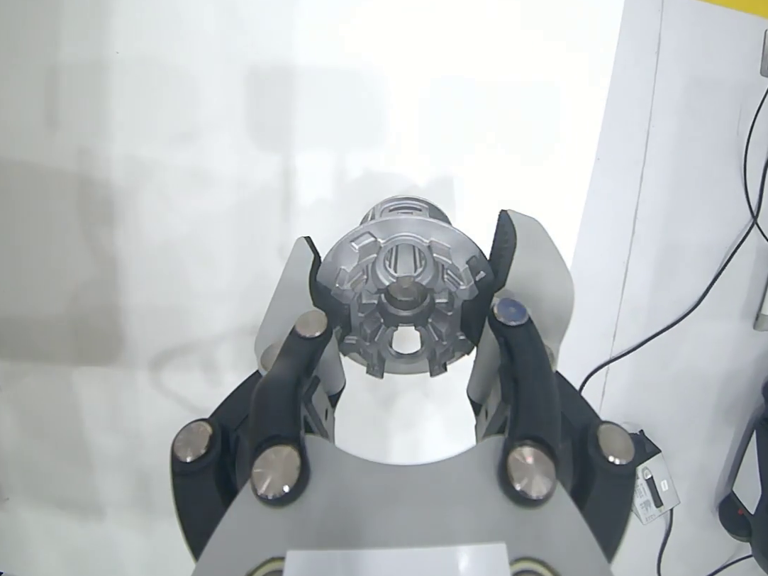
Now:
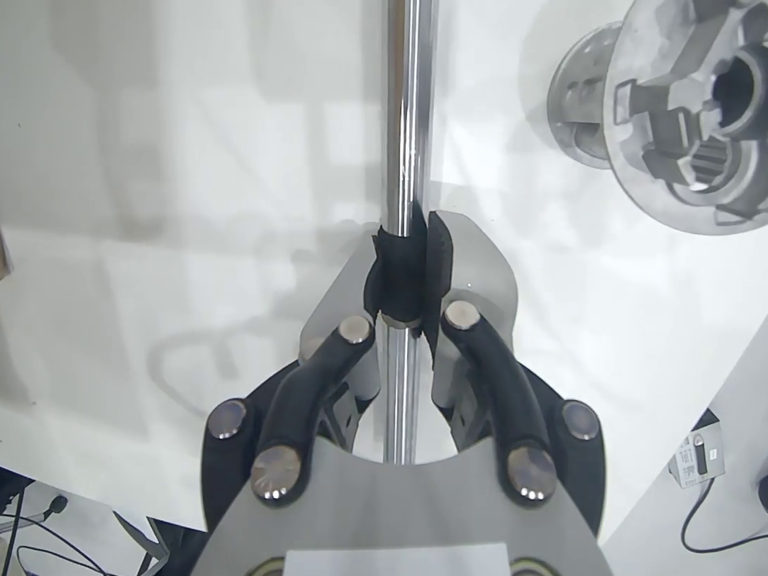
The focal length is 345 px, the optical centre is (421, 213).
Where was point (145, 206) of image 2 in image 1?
[105, 339]
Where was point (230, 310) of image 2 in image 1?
[168, 409]
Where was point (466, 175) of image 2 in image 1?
hidden
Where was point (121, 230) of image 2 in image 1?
[87, 357]
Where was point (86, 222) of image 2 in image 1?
[60, 353]
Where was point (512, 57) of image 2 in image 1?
[343, 230]
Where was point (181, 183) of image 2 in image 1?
[132, 322]
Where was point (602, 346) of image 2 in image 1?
[438, 403]
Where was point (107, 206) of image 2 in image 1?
[77, 341]
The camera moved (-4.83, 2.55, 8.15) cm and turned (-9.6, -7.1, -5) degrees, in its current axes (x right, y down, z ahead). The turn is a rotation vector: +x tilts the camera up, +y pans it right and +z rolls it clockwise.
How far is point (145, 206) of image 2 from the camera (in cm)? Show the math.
Same point in image 1: (105, 339)
Lens distortion: too large to triangulate
Estimated depth ≈ 13.3 cm
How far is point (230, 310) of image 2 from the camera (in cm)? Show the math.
Same point in image 1: (168, 409)
Lens distortion: too large to triangulate
Estimated depth ≈ 14.7 cm
